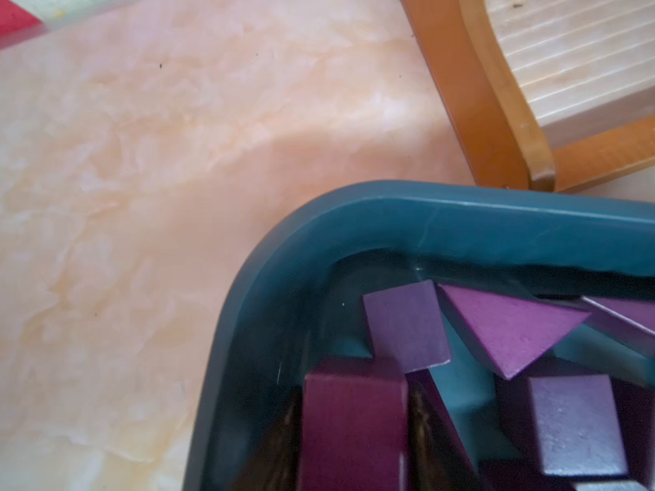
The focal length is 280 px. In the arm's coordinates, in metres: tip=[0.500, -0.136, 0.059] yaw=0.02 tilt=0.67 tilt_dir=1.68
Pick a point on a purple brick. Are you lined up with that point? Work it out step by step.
Purple brick: at (403, 311)
Going straight down, the gripper lands at: (351, 395)
Error right in the image: about 0.020 m
Error up in the image: about 0.027 m
Image right, in the arm's axes = (cos(yaw), sin(yaw)) = (cos(0.02), sin(0.02)) = (1.000, 0.020)
Image up, in the arm's axes = (-sin(yaw), cos(yaw)) = (-0.020, 1.000)
Move = error right * image right + error up * image up = 0.020 * (1.000, 0.020) + 0.027 * (-0.020, 1.000) = (0.019, 0.027) m
New position = tip + move = (0.500, -0.136) + (0.019, 0.027) = (0.519, -0.109) m
Length of the move = sqrt(0.019^2 + 0.027^2) = 0.033 m
Lined up (within 0.02 m)? 0.033 >= 0.02, so no
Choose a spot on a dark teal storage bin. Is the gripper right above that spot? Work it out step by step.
Dark teal storage bin: at (570, 244)
Going straight down, the gripper lands at: (351, 395)
Error right in the image: about 0.072 m
Error up in the image: about 0.047 m
Image right, in the arm's axes = (cos(yaw), sin(yaw)) = (cos(0.02), sin(0.02)) = (1.000, 0.020)
Image up, in the arm's axes = (-sin(yaw), cos(yaw)) = (-0.020, 1.000)
Move = error right * image right + error up * image up = 0.072 * (1.000, 0.020) + 0.047 * (-0.020, 1.000) = (0.071, 0.048) m
New position = tip + move = (0.500, -0.136) + (0.071, 0.048) = (0.571, -0.088) m
Length of the move = sqrt(0.071^2 + 0.048^2) = 0.086 m
Lined up (within 0.02 m)? 0.086 >= 0.02, so no
